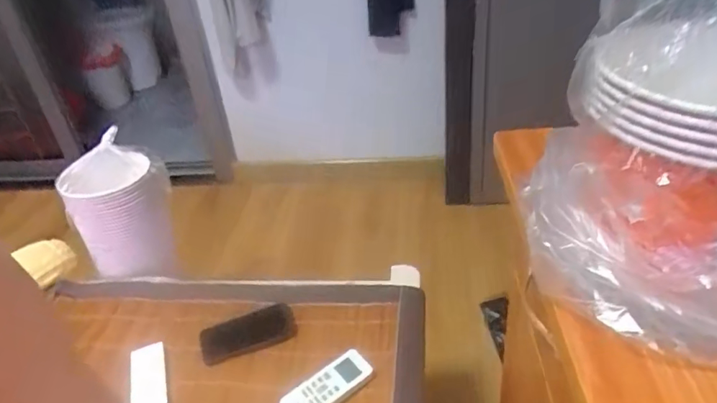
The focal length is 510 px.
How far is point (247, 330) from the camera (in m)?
0.83
